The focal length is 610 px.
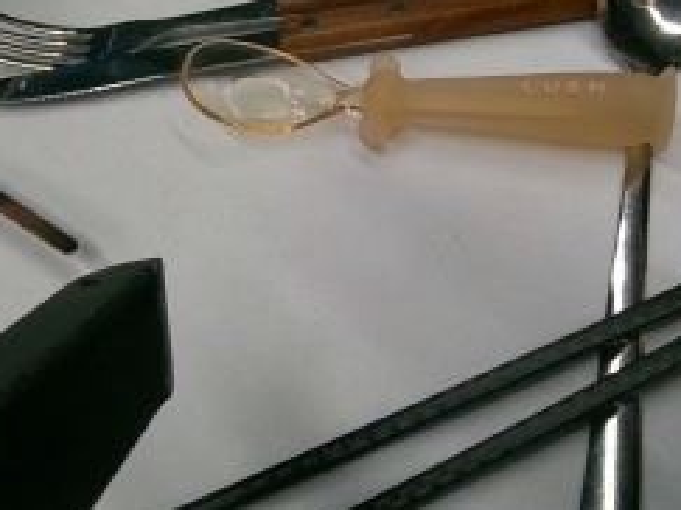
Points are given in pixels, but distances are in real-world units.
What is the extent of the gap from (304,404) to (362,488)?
2.1cm

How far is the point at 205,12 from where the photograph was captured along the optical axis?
0.202m

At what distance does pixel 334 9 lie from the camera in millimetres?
186

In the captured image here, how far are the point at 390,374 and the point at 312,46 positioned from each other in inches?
4.16

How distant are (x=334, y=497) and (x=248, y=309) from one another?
0.152 feet

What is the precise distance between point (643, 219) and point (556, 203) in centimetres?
2.0

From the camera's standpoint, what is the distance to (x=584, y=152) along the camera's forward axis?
5.97 inches

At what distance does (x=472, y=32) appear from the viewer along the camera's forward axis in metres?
0.181

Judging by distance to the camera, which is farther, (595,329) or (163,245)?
(163,245)

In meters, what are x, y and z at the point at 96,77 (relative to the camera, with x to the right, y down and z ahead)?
(-0.074, -0.055, 0.192)

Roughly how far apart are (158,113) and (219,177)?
0.036 metres

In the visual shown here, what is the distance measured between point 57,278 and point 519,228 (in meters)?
0.113

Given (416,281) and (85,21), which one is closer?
(416,281)

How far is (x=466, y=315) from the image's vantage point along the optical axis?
0.132 m

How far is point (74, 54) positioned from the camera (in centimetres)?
20.3

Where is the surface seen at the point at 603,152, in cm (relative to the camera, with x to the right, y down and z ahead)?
(6.8, -2.6, 15.1)

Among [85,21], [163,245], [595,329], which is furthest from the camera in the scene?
[85,21]

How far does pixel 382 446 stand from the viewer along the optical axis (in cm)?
11.9

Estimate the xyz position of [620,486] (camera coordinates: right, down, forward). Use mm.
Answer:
(51, 42, 108)

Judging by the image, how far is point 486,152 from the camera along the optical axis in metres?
0.157

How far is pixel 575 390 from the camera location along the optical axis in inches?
4.68

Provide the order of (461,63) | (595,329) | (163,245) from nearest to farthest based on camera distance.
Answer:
1. (595,329)
2. (163,245)
3. (461,63)

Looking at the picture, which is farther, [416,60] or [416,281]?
[416,60]
